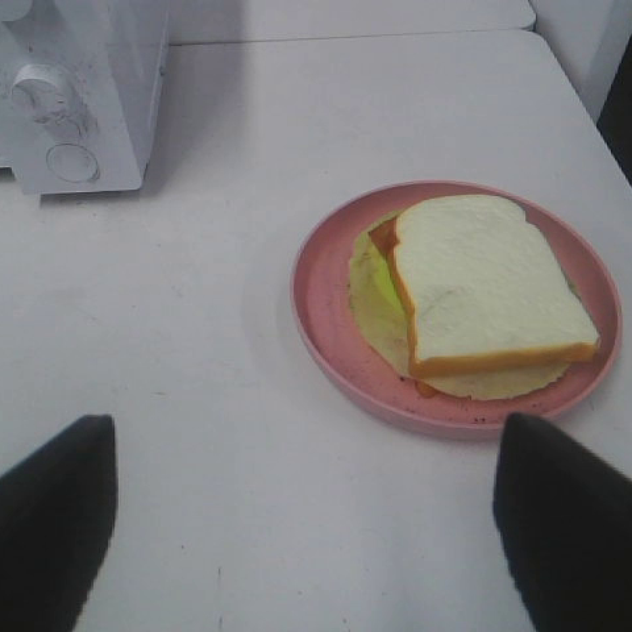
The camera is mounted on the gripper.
Question: Which half of the frame is the better place to drop a tool that must not touch the sandwich, left or right?
Answer: left

Question: Compared with panning left, does panning the camera right carry more or less chance of the round button at (73, 163) blocking the middle of the view?
Answer: less

Question: Which would take fewer copies to span the length of a table: the pink plate at (356, 369) or the round button at (73, 163)?
Answer: the pink plate

Question: Which of the pink plate at (356, 369) or the round button at (73, 163) could be photographed in full against the smaller backdrop?
Answer: the round button

Question: Spin the picture a full turn in its own plane. Which side of the round button at (73, 163) is the sandwich on then, right or left?
Answer: right

